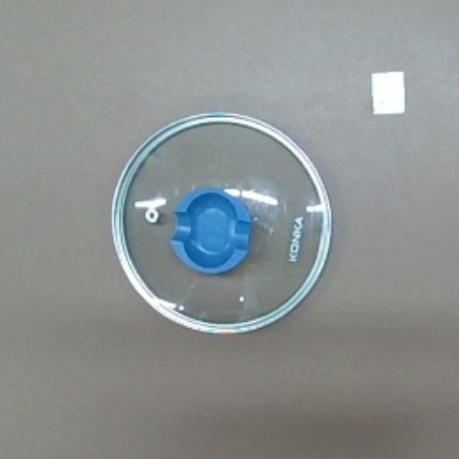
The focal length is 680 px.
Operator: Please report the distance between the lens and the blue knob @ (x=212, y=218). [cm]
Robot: 49.1 cm
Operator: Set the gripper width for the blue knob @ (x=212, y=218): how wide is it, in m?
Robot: 0.053 m
